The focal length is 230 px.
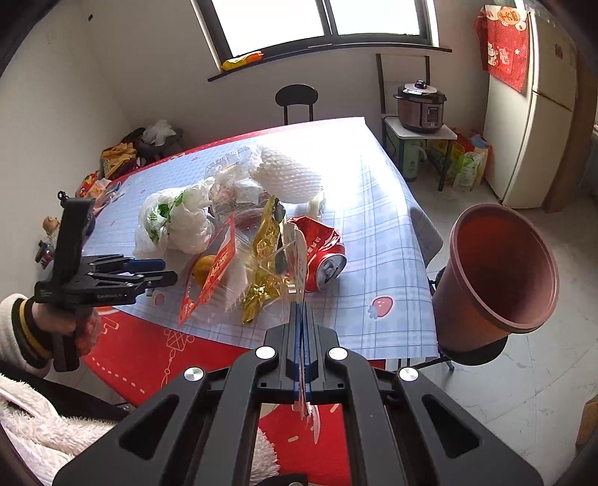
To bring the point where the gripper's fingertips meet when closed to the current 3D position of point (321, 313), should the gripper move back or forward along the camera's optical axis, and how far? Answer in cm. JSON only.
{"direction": "forward", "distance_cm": 14.6}

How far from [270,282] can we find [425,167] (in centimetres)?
166.6

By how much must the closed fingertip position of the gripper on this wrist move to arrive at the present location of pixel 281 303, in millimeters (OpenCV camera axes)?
(-20, 30, 150)

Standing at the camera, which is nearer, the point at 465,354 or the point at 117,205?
the point at 465,354

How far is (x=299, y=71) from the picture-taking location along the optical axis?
1087mm

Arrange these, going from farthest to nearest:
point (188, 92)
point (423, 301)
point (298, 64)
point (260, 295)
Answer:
point (188, 92), point (298, 64), point (260, 295), point (423, 301)

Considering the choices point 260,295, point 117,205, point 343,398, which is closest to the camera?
point 343,398

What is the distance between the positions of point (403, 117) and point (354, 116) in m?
0.39

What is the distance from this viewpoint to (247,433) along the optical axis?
0.05 meters

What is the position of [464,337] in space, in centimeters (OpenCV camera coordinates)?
(32.8, 17.3, 34.1)

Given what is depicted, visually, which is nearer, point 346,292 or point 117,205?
point 346,292

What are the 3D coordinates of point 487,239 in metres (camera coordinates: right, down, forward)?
(0.401, -0.020, 0.363)

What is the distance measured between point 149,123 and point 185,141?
1.156 ft

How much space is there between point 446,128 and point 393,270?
1318 millimetres

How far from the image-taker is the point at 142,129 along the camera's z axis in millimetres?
1222

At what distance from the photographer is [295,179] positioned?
32.4cm

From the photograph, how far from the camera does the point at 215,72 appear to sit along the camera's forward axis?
1059mm

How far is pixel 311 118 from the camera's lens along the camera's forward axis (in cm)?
102.4

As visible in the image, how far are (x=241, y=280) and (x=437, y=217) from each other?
1312 mm

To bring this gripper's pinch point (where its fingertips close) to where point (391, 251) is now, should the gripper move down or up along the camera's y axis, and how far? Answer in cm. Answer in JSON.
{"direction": "up", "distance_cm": 3.4}

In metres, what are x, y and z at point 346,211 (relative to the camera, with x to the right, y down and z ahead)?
(0.079, -0.062, 0.365)

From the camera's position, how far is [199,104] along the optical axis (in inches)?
48.20

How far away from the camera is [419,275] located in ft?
0.79

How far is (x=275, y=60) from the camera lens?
3.366 ft

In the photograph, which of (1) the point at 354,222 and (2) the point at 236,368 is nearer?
(2) the point at 236,368

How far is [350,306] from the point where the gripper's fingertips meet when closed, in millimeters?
153

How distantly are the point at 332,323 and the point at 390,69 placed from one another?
4.984 ft
